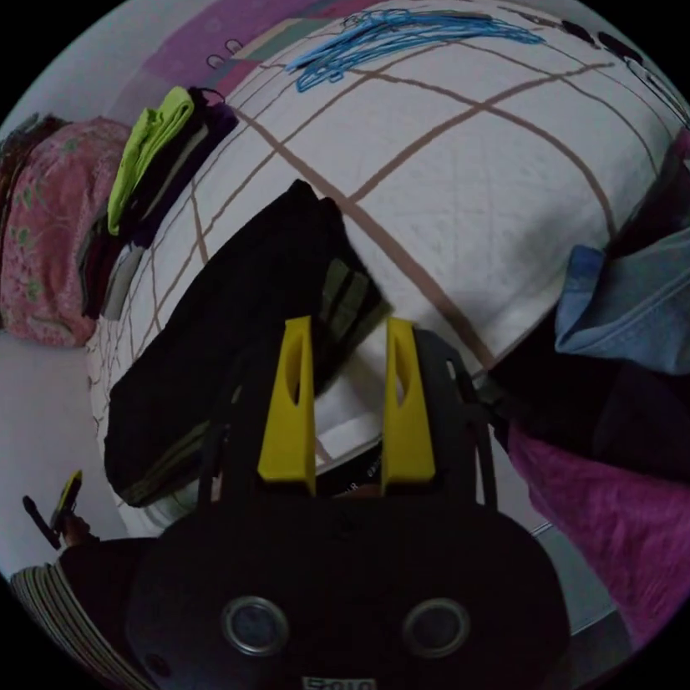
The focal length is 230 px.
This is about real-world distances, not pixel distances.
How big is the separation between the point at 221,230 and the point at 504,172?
355 millimetres

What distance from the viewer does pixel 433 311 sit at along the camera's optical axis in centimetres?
17.0

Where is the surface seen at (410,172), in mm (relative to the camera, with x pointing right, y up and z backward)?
(57, 153, -169)

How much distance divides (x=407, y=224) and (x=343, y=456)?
0.753 feet

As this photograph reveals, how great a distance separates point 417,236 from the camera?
166 millimetres

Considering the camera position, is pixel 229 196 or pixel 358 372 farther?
pixel 229 196

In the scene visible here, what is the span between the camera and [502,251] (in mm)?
145

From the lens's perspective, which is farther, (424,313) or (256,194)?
(256,194)

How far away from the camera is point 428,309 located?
171 mm

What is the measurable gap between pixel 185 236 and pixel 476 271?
480 millimetres

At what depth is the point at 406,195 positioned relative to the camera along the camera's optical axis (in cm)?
17.0

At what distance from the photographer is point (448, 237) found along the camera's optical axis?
0.156 meters

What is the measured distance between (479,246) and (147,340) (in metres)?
0.598

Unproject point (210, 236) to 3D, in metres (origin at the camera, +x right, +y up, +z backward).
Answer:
(-0.211, 0.170, -0.311)

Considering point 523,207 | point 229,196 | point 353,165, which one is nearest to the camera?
point 523,207

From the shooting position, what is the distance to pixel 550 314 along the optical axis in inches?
6.09

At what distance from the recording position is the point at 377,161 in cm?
18.6

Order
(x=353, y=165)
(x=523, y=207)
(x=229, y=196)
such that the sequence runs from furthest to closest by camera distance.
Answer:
(x=229, y=196) → (x=353, y=165) → (x=523, y=207)

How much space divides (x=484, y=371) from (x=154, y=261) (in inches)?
26.98

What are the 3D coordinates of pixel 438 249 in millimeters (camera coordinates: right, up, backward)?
(71, 73, -160)

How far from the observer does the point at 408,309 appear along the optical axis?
0.175 meters

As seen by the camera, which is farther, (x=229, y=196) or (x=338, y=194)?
(x=229, y=196)

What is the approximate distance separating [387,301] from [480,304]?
0.248 ft
